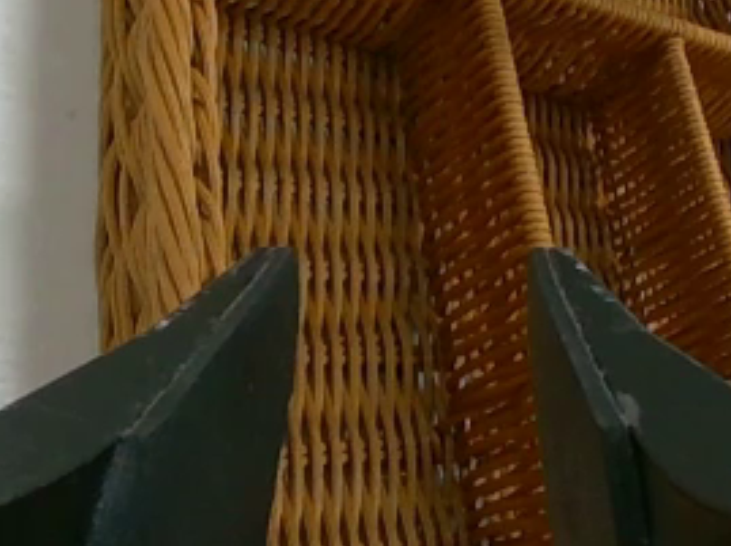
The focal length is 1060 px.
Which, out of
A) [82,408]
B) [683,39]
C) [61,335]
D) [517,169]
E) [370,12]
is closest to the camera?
[82,408]

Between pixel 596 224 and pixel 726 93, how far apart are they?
0.266 ft

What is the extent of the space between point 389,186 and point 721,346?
0.376ft

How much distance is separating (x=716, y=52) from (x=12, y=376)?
258 mm

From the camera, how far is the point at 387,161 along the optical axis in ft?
1.089

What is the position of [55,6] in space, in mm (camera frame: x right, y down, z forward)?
(-87, -75, 297)

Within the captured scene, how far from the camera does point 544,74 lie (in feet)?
1.211

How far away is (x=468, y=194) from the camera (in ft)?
1.012

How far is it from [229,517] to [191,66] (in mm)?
147

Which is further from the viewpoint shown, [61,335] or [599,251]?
[599,251]

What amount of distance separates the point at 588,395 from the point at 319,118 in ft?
0.779

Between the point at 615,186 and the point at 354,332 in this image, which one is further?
the point at 615,186

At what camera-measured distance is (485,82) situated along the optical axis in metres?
0.304

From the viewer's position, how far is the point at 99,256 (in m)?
0.273

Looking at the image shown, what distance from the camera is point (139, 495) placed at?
0.086m

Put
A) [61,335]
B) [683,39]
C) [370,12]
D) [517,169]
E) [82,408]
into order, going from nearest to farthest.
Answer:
[82,408] → [61,335] → [517,169] → [370,12] → [683,39]

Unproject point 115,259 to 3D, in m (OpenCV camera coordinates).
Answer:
(-0.060, -0.004, 0.265)

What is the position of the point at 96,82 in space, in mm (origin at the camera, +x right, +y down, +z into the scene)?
(-74, -53, 296)

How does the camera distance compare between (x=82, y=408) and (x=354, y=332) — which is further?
(x=354, y=332)

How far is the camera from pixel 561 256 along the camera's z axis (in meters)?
0.138

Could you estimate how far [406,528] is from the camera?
28.7 cm

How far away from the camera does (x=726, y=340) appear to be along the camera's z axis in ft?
1.071

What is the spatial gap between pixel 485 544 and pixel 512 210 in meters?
0.090
